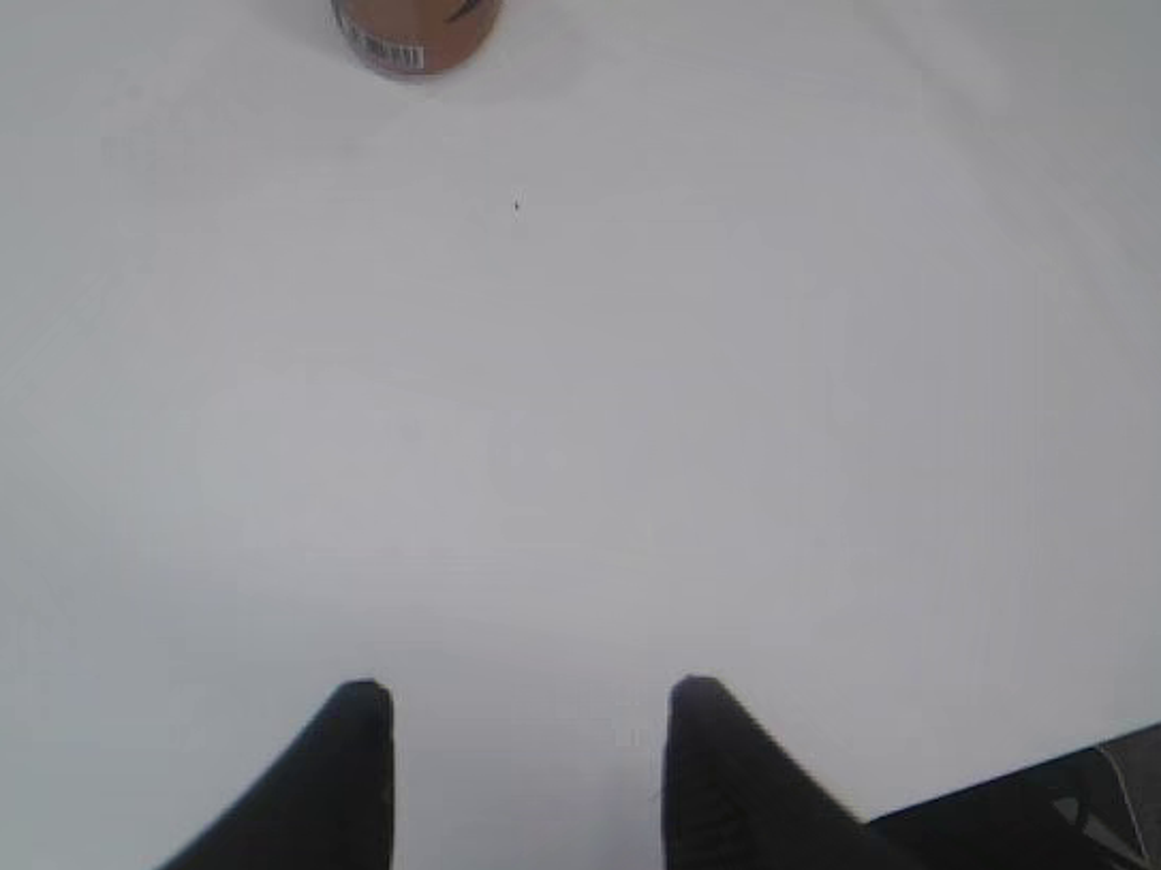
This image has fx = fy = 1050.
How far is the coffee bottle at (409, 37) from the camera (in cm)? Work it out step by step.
True size ≈ 4.4 cm
Edge pixels: (347, 37), (484, 37)
Apparent size = 484 - 347 = 137 px
Depth = focal length × true size / apparent size = 1050 × 4.4 / 137 = 33.7 cm
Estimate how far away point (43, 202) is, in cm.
34.4
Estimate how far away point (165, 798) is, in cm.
32.5
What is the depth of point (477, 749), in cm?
33.1
